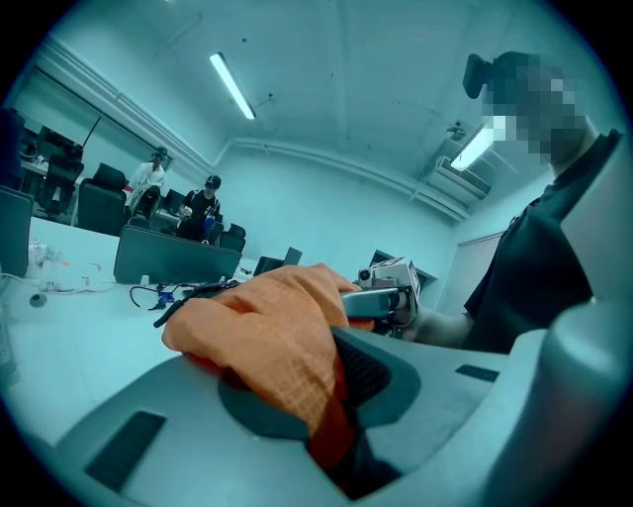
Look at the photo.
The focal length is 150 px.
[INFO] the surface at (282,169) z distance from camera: 261 cm
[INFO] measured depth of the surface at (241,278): 124 cm
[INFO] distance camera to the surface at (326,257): 234 cm
